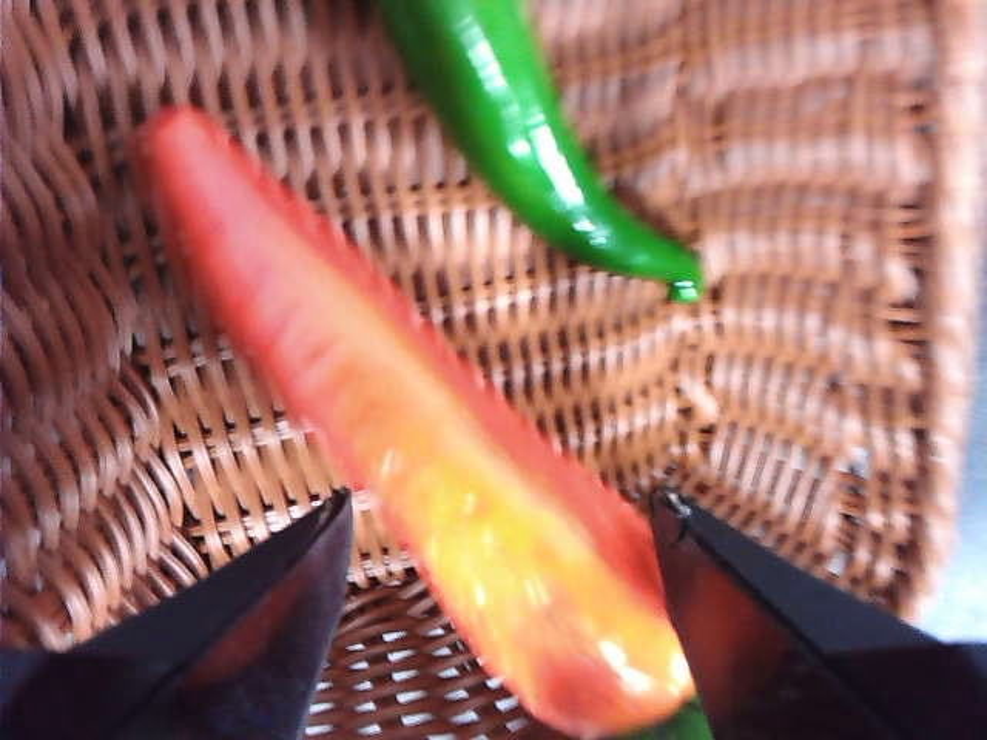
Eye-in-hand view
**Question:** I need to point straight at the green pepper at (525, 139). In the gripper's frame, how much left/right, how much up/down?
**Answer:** Right 0.3cm, up 6.5cm.

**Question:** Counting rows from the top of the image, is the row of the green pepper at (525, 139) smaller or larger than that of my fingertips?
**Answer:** Smaller.

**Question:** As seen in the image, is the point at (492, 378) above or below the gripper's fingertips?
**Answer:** Above.

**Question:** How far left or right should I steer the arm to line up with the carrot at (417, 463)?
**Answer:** Left 1.6cm.

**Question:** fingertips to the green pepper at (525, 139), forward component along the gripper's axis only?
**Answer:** 4.3cm.

